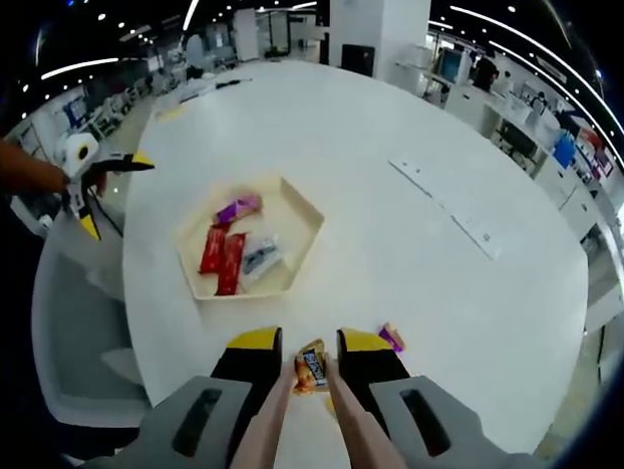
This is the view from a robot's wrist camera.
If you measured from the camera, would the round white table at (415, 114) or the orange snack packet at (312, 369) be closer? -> the orange snack packet
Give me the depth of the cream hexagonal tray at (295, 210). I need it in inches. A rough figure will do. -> roughly 13 in
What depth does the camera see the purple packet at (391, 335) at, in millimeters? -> roughly 217 mm
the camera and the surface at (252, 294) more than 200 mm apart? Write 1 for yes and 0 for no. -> 1
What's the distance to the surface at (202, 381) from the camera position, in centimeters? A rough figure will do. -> roughly 5 cm
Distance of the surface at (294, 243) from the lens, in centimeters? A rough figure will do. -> roughly 30 cm
